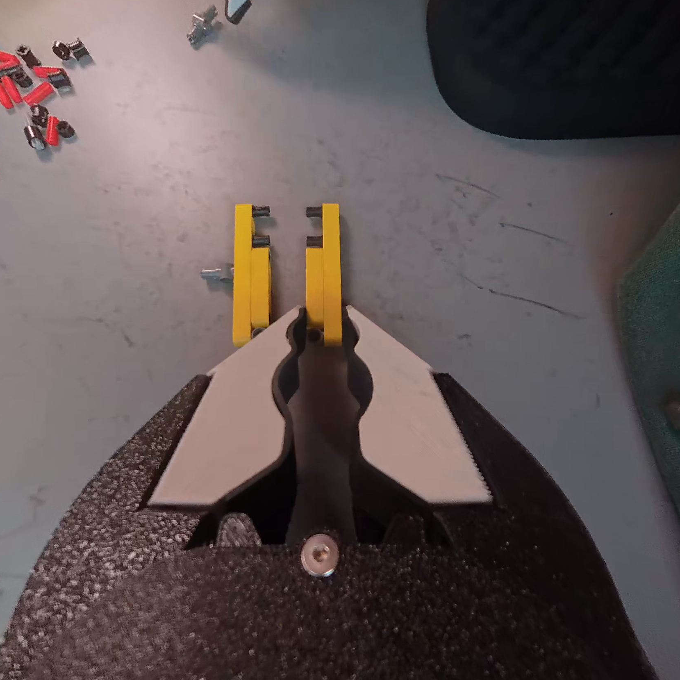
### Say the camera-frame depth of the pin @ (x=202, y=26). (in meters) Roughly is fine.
0.19 m

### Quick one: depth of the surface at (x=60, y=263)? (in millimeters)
156 mm

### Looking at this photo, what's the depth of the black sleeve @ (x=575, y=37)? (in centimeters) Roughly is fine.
17 cm

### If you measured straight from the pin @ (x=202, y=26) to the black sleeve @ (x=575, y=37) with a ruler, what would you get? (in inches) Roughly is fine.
8 in

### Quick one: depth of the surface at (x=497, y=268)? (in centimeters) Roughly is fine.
16 cm

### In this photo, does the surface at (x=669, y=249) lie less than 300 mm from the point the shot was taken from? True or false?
true

